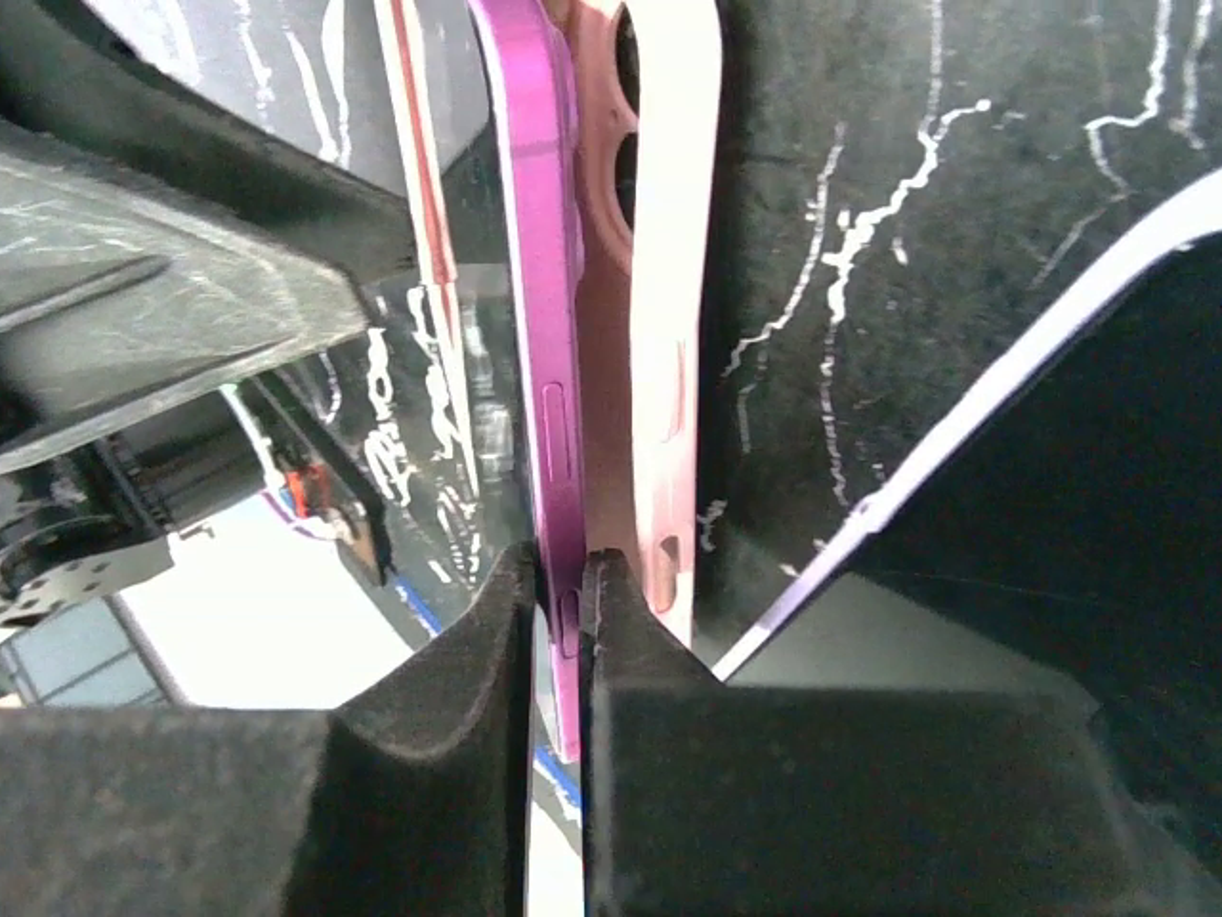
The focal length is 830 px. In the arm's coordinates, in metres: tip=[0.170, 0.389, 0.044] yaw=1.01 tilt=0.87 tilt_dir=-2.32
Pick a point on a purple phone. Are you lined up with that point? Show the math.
Purple phone: at (527, 65)
Spot straight below the gripper: (614, 534)
Error right in the picture ≈ -0.001 m
Error up in the picture ≈ 0.084 m
Picture right, in the arm's axes = (cos(yaw), sin(yaw)) = (cos(1.01), sin(1.01)) = (0.532, 0.847)
Picture up, in the arm's axes = (-sin(yaw), cos(yaw)) = (-0.847, 0.532)
Move = error right × picture right + error up × picture up = -0.001 × (0.532, 0.847) + 0.084 × (-0.847, 0.532) = (-0.072, 0.044) m
New position = tip + move = (0.170, 0.389) + (-0.072, 0.044) = (0.098, 0.433) m
Length of the move = √((-0.072)² + 0.044²) = 0.084 m
Lined up (within 0.02 m)? 0.084 ≥ 0.02, so no
